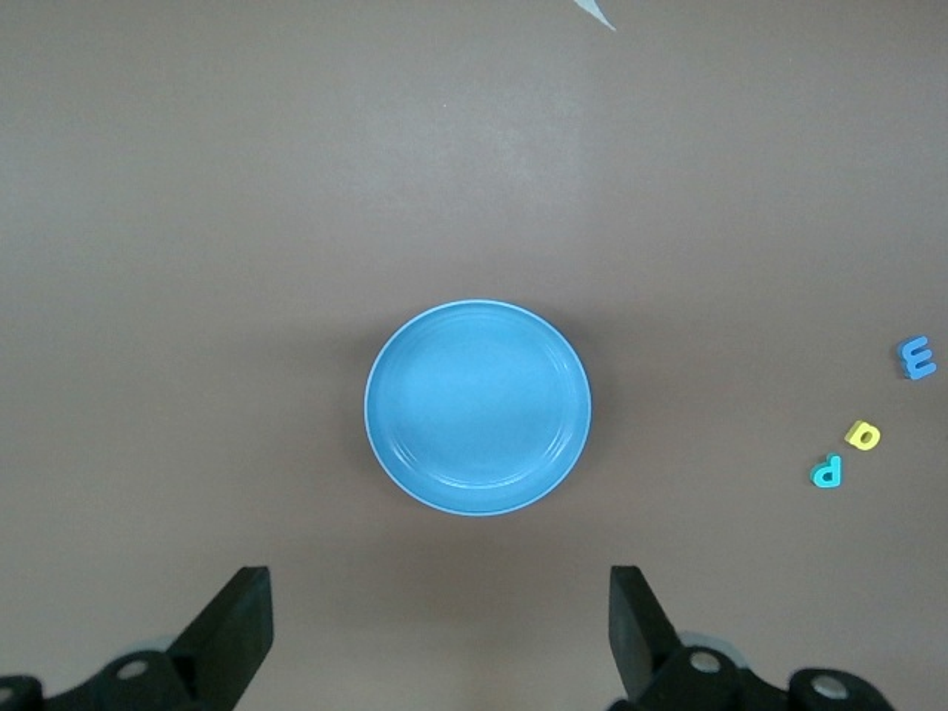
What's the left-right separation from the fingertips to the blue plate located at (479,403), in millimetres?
My estimate is 10 mm right.
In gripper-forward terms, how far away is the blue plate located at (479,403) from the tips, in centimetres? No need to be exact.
Around 35 cm to go.
